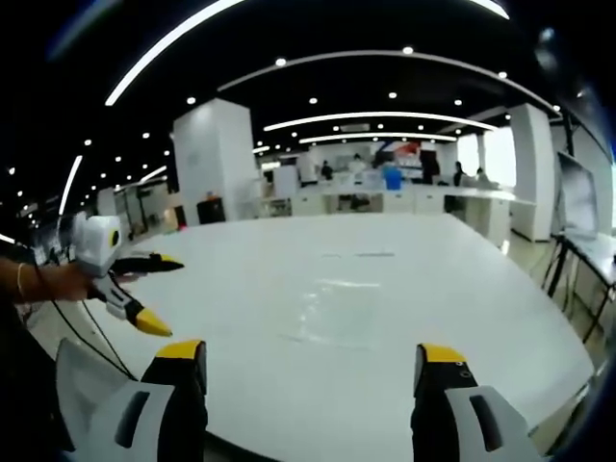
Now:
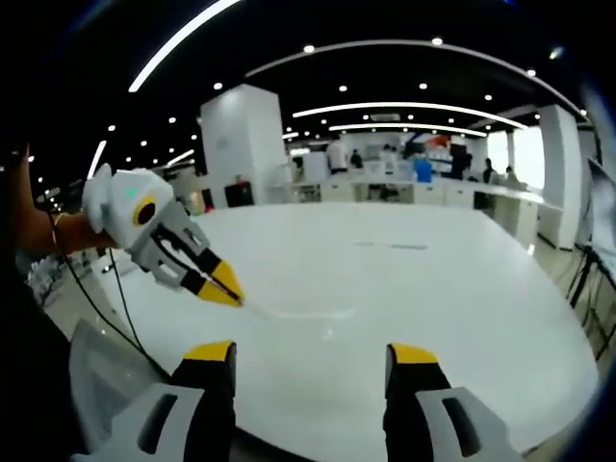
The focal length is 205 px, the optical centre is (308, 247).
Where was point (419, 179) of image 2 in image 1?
[388, 187]
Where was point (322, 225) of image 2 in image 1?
[294, 239]
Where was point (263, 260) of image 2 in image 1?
[236, 276]
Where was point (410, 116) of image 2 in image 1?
[380, 126]
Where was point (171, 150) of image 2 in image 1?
[145, 166]
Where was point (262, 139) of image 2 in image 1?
[233, 153]
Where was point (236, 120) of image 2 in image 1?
[208, 135]
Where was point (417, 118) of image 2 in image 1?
[387, 127]
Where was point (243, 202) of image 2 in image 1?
[215, 219]
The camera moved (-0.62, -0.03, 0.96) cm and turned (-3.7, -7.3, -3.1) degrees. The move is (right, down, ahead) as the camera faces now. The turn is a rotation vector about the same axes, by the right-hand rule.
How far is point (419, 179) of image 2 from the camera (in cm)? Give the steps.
In image 1: (388, 187)
Lens distortion: too large to triangulate
Depth by eye ≈ 210.0 cm
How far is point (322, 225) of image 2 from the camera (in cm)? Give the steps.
In image 1: (294, 239)
Lens distortion: small
Without the rotation = (294, 239) rotated by (3.7, 7.3, 3.1) degrees = (321, 226)
Disparity in x = 321 − 322 = -1 px, too small to triangulate
Depth by eye ≈ 85.3 cm
